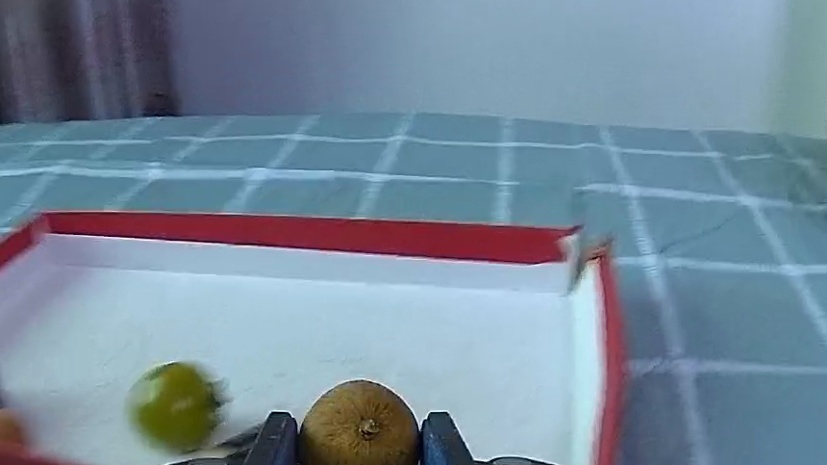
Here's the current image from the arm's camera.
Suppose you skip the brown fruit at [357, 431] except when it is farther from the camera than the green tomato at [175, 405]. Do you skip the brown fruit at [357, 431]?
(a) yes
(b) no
a
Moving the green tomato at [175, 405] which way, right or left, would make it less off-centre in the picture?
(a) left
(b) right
b
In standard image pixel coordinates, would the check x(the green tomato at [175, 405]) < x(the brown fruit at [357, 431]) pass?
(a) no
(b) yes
b
